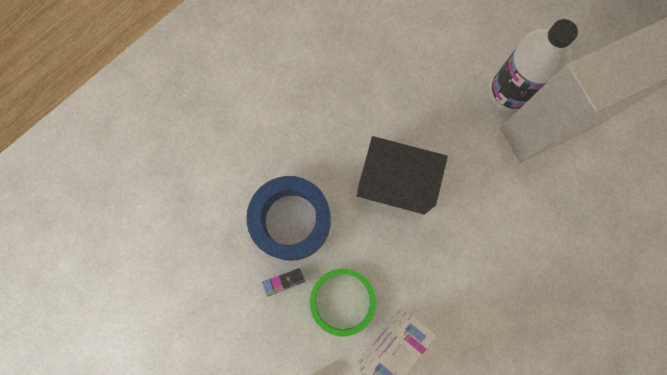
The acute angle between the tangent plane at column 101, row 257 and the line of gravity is 90 degrees.
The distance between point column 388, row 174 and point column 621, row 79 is 28.0cm.
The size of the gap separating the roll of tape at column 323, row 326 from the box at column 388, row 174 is 10.5cm.
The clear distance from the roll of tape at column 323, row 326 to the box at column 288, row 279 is 1.4cm.
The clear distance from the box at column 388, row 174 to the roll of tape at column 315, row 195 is 4.4cm.
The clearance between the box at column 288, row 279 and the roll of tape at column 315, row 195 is 1.2cm.
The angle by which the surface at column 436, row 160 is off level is 0 degrees.
